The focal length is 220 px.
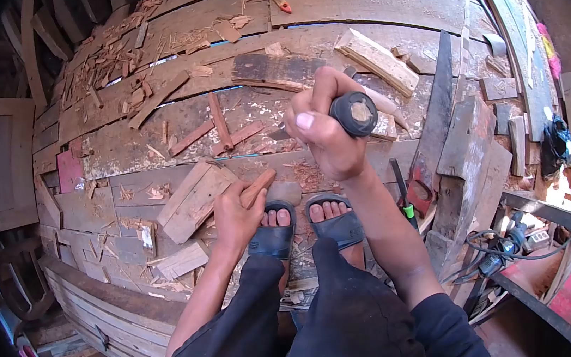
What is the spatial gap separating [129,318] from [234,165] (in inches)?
27.77

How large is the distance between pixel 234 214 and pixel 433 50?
0.658 meters

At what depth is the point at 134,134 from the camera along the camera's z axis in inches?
21.12

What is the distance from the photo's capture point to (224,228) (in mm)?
373

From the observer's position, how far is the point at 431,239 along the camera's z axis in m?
0.471

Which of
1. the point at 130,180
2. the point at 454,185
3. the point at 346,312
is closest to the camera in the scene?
the point at 346,312

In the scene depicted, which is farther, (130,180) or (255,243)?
(130,180)

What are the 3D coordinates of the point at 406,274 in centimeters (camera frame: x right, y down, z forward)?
(19.8, 16.3, 29.4)

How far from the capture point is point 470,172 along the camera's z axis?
1.238ft

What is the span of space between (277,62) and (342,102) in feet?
1.215

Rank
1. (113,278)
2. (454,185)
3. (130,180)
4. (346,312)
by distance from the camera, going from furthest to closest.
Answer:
(113,278) > (130,180) > (454,185) > (346,312)

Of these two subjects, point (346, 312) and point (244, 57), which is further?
point (244, 57)

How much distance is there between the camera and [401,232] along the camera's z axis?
0.883ft

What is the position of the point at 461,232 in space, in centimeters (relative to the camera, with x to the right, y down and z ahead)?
(43.6, 14.0, 39.5)

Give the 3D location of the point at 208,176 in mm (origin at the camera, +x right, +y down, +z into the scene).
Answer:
(-180, -4, 483)

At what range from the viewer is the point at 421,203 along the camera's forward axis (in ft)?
1.594

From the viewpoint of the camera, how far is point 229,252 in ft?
1.179

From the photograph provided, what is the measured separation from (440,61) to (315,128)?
0.569m

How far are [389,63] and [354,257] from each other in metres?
0.474

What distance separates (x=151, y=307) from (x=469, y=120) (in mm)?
1108

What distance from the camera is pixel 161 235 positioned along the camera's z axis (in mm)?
573

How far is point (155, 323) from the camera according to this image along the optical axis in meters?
0.495

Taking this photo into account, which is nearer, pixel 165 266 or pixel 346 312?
pixel 346 312
